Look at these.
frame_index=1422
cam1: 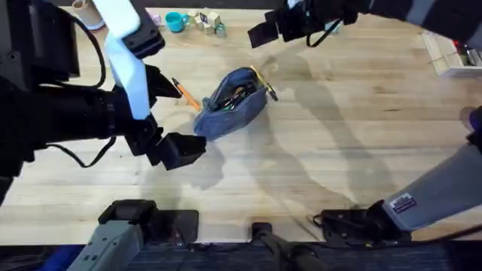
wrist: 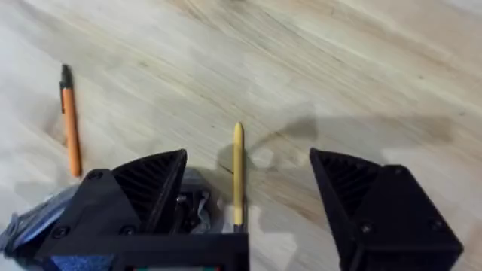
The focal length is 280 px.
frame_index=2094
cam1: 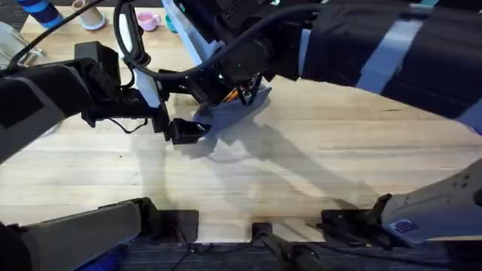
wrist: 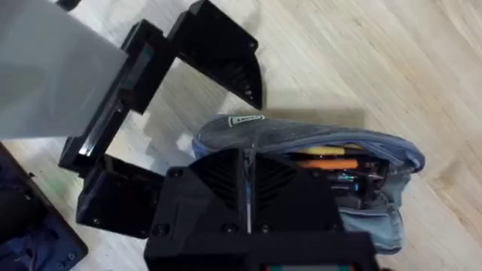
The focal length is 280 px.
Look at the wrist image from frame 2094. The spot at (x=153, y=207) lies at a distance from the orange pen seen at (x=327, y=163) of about 17.0 centimeters.
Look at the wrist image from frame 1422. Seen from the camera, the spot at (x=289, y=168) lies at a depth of 31.0 centimeters.
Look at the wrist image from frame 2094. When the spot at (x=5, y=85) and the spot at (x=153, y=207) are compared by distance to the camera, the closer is the spot at (x=5, y=85).
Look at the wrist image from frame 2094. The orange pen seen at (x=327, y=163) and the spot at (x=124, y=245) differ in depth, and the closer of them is the orange pen seen at (x=327, y=163).
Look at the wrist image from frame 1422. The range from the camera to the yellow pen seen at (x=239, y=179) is 31.3 centimeters.
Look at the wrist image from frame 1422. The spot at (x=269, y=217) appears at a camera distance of 31.1 centimeters.
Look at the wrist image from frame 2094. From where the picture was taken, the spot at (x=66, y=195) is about 34.9 centimeters away.
